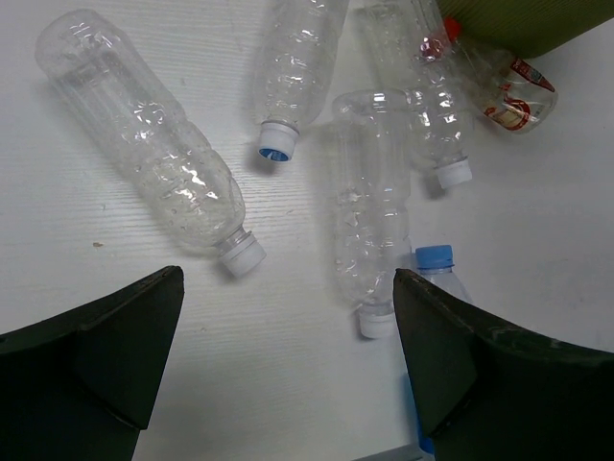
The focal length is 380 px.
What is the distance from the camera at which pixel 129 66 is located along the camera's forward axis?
26.0 cm

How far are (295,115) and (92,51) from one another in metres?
0.149

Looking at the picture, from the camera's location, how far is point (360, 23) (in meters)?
0.387

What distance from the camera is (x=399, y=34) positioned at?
40.2 cm

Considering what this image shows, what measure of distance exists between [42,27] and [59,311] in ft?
0.719

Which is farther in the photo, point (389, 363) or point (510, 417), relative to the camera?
point (389, 363)

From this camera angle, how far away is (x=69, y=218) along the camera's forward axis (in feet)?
0.925

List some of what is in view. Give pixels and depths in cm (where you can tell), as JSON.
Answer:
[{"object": "large clear bottle", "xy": [144, 144]}, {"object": "table", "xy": [288, 288], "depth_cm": 33.2}, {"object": "blue cap", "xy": [434, 257], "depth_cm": 33.5}]

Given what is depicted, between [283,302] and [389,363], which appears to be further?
[389,363]

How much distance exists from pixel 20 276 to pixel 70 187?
0.237ft

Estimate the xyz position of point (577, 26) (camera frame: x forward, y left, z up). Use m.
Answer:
(0.387, -0.287, 0.215)

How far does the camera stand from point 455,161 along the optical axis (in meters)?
0.361

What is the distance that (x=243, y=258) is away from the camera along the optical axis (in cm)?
27.6

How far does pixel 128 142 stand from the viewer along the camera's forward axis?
25.3 centimetres

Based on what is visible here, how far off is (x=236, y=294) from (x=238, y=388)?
7.7 centimetres

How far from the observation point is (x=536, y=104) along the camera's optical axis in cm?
39.4

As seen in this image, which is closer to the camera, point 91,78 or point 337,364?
point 91,78

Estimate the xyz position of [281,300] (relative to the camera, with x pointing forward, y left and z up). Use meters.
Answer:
(0.329, 0.016, -0.057)
